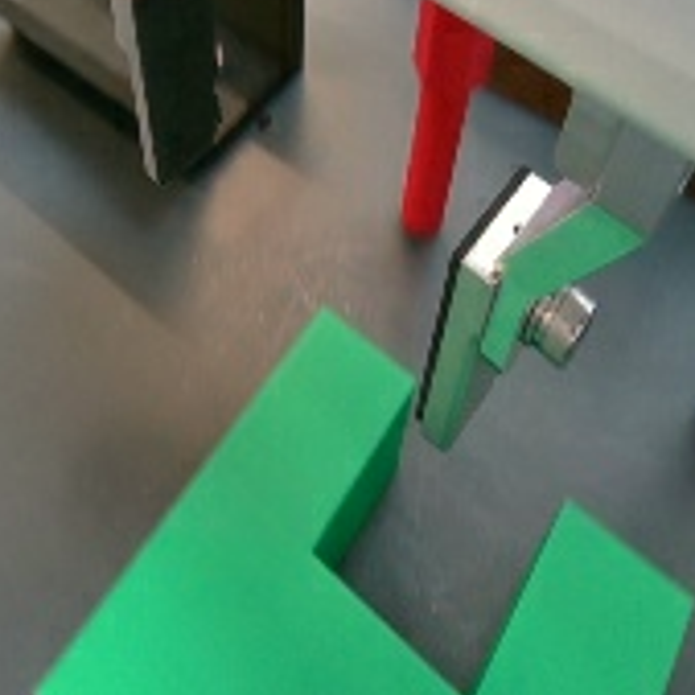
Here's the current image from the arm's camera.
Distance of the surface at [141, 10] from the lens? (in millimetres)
135 mm
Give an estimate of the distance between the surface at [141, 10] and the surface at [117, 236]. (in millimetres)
99 mm
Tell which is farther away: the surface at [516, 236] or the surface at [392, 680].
The surface at [392, 680]
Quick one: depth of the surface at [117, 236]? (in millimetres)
223 mm
